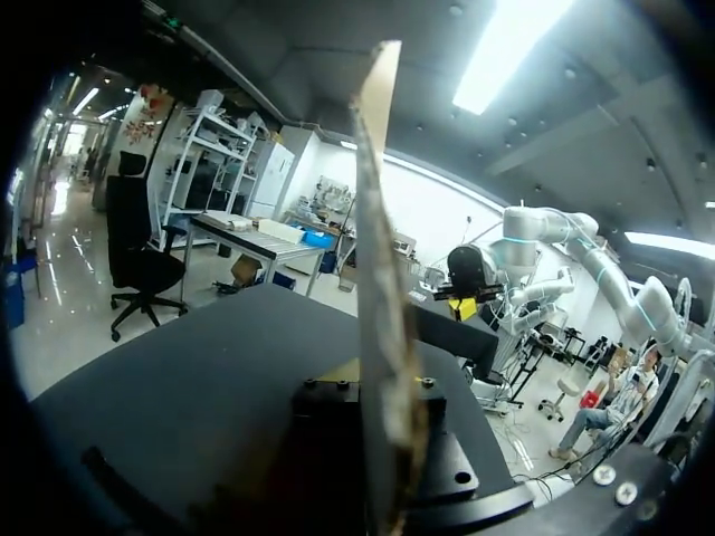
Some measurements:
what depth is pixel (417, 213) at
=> The camera is 4.55 m from pixel (417, 213).
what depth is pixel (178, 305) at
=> The camera is 1.25 m from pixel (178, 305).
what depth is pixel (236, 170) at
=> The camera is 2.72 m from pixel (236, 170).
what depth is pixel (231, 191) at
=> The camera is 2.76 m from pixel (231, 191).
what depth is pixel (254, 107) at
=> The camera is 2.95 m from pixel (254, 107).
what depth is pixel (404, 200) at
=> The camera is 4.50 m from pixel (404, 200).
